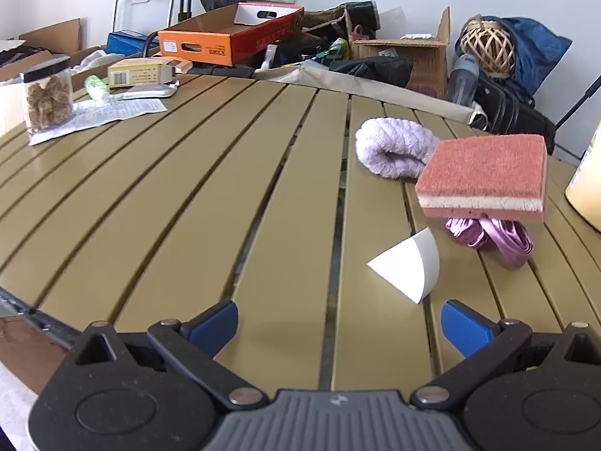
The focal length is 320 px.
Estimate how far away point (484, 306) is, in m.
0.20
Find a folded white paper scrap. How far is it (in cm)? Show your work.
Location: (409, 270)
Endpoints: (396, 244), (429, 293)
Span in pixels = sqrt((429 - 396)^2 + (293 - 244)^2) = 59 px
True span ≈ 3.7 cm
Distance from the camera = focal length * true span / span in pixels = 320 * 3.7 / 59 = 20.1 cm
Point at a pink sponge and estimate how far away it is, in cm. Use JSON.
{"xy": [486, 176], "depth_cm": 21.5}
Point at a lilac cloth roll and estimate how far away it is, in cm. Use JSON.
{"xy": [392, 148], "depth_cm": 29.6}
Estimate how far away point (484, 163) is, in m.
0.23
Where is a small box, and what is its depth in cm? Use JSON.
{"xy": [141, 73], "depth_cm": 43.6}
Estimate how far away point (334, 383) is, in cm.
14.4
